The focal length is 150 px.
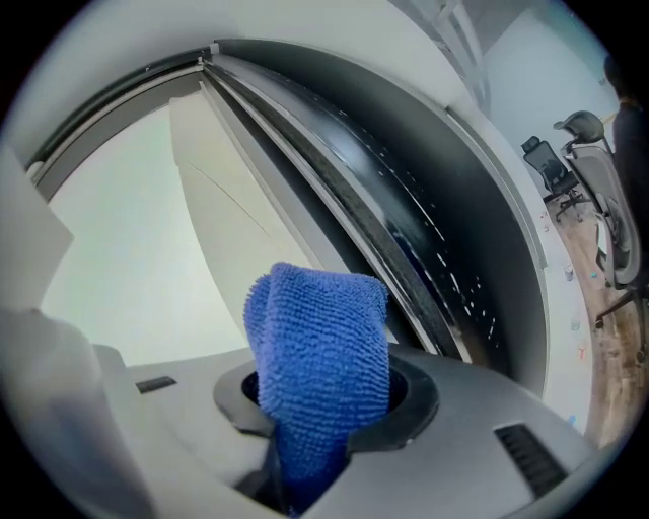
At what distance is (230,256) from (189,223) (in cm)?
6.2

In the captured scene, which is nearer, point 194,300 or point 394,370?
point 394,370

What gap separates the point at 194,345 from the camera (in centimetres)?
9.8

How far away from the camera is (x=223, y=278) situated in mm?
121

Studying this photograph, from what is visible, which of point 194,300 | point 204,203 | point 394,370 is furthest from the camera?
point 204,203

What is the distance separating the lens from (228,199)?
139 mm

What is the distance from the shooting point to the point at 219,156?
0.15 m

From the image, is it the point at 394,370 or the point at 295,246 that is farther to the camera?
the point at 295,246

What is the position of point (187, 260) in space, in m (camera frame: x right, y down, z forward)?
(-0.131, 0.001, 0.115)

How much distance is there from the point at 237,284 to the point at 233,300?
0.01 meters

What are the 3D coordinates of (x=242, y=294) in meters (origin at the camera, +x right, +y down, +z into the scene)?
(-0.072, 0.031, 0.122)

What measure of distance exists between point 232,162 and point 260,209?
0.08 m

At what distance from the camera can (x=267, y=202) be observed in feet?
0.49

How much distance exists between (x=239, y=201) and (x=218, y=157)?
7.9 centimetres

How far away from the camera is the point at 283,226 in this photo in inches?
5.80

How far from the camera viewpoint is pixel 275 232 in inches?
5.66

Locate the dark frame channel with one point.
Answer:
(406,233)

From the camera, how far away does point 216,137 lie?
152 mm
